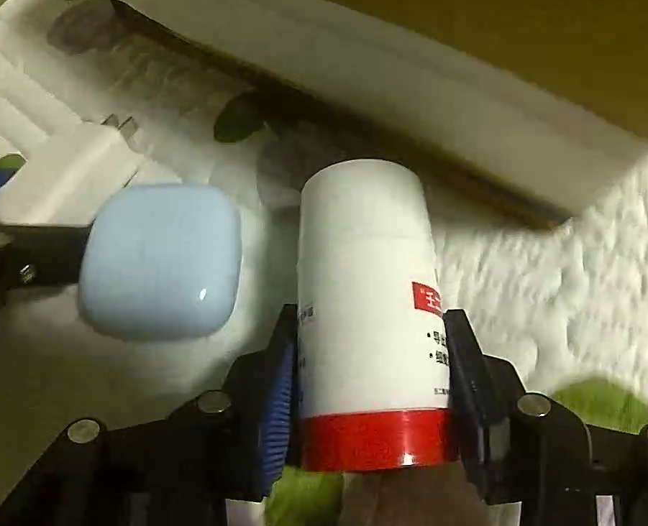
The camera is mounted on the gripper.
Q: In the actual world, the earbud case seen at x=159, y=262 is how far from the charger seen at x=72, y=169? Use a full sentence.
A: The vector from the earbud case seen at x=159, y=262 to the charger seen at x=72, y=169 has a length of 5.3 cm.
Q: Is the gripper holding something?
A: Yes, a white and red cylinder.
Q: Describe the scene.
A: A black two-fingered gripper holds a white cylindrical container with a red band at its lower end. To its left are a rounded light blue object and a white plug-in charger, all over a quilted white fabric with a leafy print. A long pale edge with a brown surface beyond it runs across the upper right.
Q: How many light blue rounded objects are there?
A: There is one light blue rounded object.
